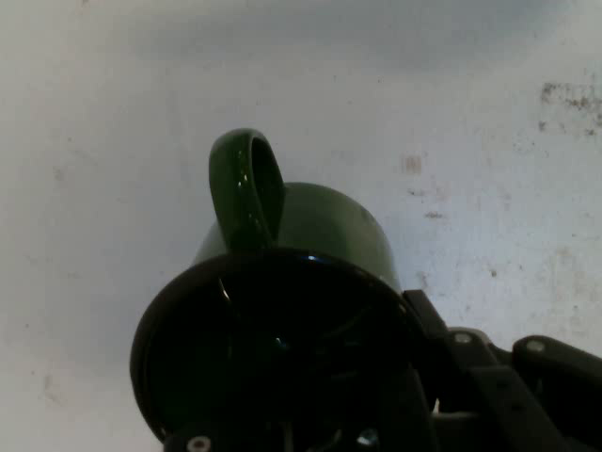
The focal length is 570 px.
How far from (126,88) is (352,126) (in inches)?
4.40

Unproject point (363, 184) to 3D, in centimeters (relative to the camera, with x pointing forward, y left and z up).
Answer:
(26.1, -2.8, 1.9)

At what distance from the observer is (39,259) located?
0.27 m

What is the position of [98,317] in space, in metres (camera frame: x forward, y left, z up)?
(0.259, 0.092, -0.042)

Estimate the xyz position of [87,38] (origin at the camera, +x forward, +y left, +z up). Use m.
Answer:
(0.286, 0.106, 0.093)

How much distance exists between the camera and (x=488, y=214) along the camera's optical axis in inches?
9.99

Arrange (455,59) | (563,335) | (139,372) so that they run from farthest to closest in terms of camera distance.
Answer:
1. (455,59)
2. (563,335)
3. (139,372)

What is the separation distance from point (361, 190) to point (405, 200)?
20 mm

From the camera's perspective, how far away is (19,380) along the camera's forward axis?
25.7cm

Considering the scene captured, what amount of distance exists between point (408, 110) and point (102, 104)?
14.7 centimetres

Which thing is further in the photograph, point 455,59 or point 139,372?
point 455,59

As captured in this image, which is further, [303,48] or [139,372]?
[303,48]

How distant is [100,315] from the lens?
259 mm

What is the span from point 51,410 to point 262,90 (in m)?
0.17

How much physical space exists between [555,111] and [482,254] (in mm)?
74

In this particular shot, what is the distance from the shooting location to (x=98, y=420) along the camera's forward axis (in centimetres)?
25.1

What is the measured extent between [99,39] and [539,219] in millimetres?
226

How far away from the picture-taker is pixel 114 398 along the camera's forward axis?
0.827 feet

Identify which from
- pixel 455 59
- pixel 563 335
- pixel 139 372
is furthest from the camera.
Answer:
pixel 455 59

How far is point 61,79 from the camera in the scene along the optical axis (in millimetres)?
283

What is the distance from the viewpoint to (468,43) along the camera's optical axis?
0.883 ft

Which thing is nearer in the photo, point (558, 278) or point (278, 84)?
point (558, 278)

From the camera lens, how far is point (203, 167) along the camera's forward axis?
26.9cm
